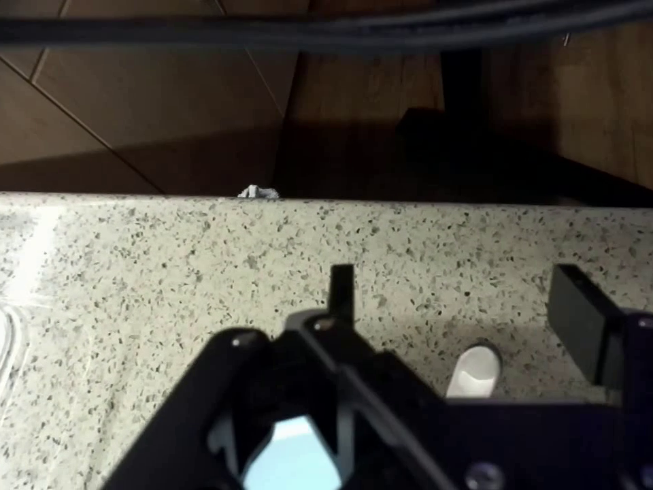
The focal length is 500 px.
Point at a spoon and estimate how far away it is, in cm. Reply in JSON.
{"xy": [475, 371], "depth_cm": 23.5}
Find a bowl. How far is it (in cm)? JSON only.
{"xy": [294, 459], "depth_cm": 23.4}
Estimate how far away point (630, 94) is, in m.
1.220
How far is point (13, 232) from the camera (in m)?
0.334
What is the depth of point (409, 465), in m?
0.077
